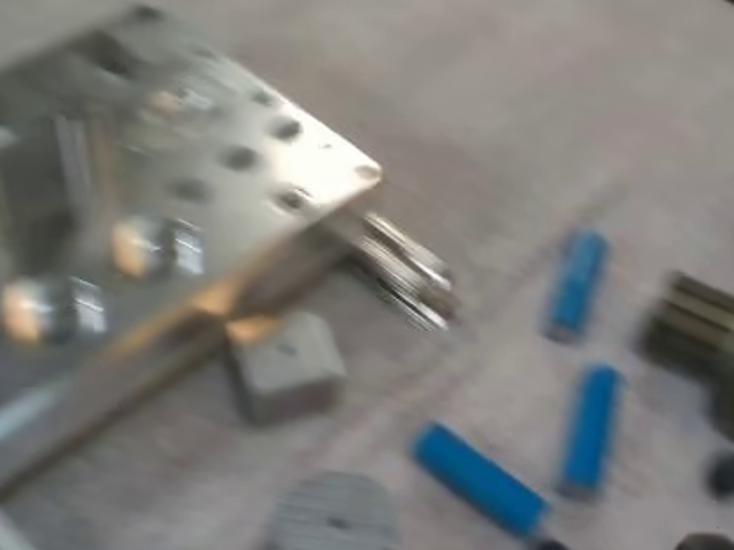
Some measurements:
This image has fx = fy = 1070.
Operator: Which one is more distant from the lens: the cylinders at (480, 478) or the spot at pixel (657, 151)? Answer in a sentence.
Robot: The spot at pixel (657, 151) is further.
Operator: Judge whether the spot at pixel (57, 85) lies more than 10 inches away from the camera. Reply YES or NO.
Robot: YES
Operator: How far is the spot at pixel (588, 156) to the cylinders at (480, 478)? Tell me briefly.
Robot: Roughly 9.2 inches.
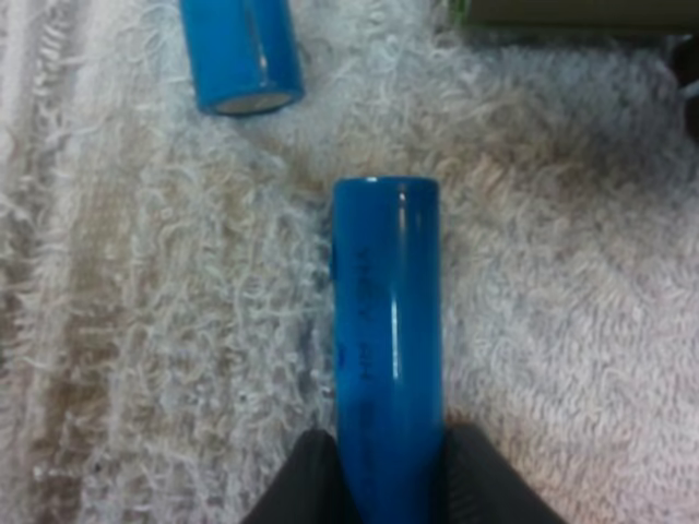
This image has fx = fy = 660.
Operator: Which one is more distant from the lens: the blue cylinder at (388, 350) or the white mat at (568, 326)? Answer in a sentence.
Robot: The white mat is further.
Operator: Judge whether the spot at pixel (57, 155) lies more than 2 inches away from the camera. Reply YES or NO.
Robot: YES
Operator: How far is the white mat at (568, 326) to the blue cylinder at (388, 350)? Tell me briefly.
Robot: Roughly 1.8 inches.
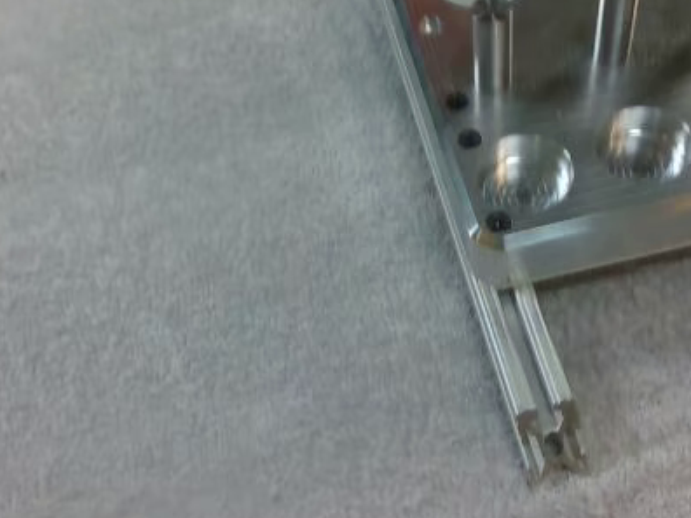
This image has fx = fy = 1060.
Operator: Judge whether the spot at pixel (463, 199) lies more than 30 inches away from the camera. Reply YES or NO.
Robot: NO
Operator: How far is the spot at pixel (463, 199) to the spot at pixel (21, 464)? Tell me briefly.
Robot: Roughly 8.5 inches.
